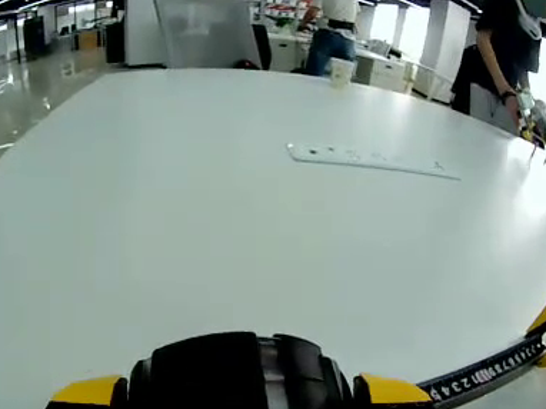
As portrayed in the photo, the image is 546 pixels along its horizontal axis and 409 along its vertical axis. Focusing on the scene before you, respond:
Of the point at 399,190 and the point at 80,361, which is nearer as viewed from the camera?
the point at 80,361

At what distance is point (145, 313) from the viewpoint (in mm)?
181

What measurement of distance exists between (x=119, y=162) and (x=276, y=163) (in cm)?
20.1

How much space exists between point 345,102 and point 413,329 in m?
0.60

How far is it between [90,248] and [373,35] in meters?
7.09

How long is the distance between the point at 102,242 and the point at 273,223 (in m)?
0.16

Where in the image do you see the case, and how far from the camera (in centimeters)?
[240,405], 6.4 centimeters

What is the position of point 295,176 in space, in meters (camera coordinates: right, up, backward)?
(0.026, 0.033, -0.354)

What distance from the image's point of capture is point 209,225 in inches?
10.40

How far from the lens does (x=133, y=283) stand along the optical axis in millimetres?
200

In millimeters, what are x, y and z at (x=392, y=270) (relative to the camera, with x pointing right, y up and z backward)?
(107, -57, -246)

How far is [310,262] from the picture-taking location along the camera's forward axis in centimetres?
24.3

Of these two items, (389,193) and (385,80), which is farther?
(385,80)

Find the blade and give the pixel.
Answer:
[483,376]

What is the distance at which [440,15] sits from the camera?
451.3 cm

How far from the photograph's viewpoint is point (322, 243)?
0.862ft

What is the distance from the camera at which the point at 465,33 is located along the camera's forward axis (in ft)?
14.80

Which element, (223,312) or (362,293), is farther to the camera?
(362,293)

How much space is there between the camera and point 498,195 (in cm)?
43.3
